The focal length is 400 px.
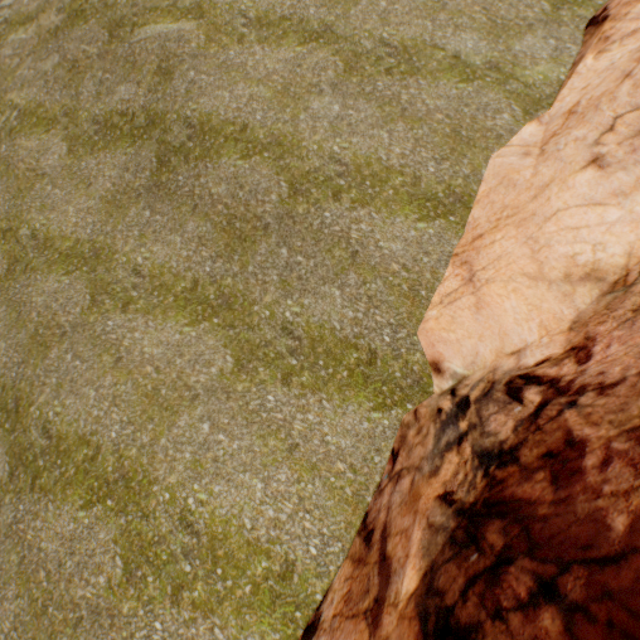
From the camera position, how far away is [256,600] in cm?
508

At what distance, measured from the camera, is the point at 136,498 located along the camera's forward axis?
227 inches

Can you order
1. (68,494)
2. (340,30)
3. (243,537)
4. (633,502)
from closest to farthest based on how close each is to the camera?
(633,502)
(243,537)
(68,494)
(340,30)

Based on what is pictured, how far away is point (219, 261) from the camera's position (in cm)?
715

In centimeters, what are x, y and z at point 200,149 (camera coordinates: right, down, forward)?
(-234, -338, 783)

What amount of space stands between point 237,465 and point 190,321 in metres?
2.59

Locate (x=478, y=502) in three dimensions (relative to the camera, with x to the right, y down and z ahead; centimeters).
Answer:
(155, 177, 401)

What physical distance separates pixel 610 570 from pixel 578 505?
556 millimetres

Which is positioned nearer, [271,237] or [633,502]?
[633,502]

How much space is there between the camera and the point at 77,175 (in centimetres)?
921

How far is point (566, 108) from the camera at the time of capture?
254 inches

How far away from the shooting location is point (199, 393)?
6299mm

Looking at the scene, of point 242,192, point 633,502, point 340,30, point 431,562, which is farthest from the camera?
point 340,30

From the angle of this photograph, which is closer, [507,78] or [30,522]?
[30,522]

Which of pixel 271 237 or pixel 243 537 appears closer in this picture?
pixel 243 537

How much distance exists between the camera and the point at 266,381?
629cm

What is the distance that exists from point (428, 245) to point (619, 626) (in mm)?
5232

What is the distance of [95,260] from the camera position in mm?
8059

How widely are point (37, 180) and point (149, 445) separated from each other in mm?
7513

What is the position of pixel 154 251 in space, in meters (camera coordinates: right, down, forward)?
(-3.17, -1.33, 7.72)

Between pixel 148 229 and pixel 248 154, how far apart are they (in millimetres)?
2494

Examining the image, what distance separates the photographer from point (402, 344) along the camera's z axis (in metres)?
6.17

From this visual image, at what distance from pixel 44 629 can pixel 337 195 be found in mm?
7385
